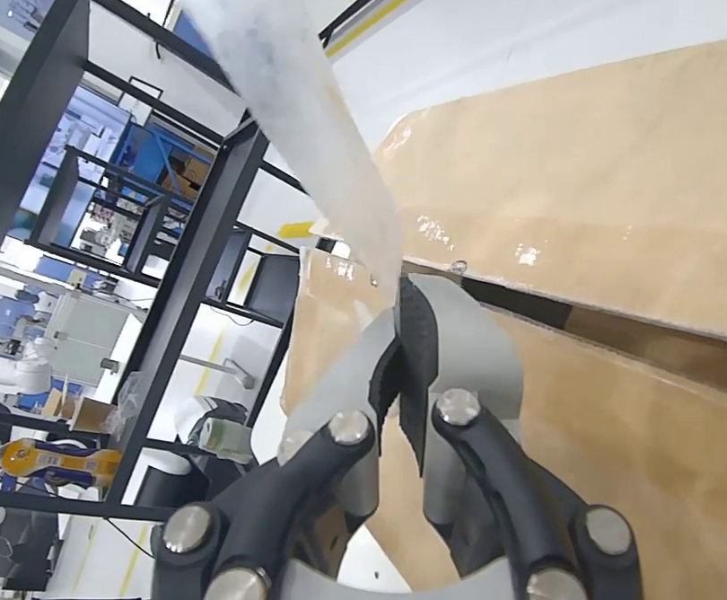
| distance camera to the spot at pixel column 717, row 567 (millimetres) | 98 |
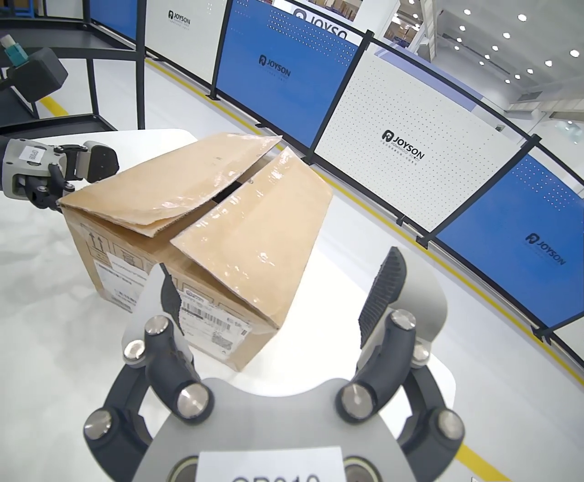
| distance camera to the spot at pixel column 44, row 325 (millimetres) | 259 |
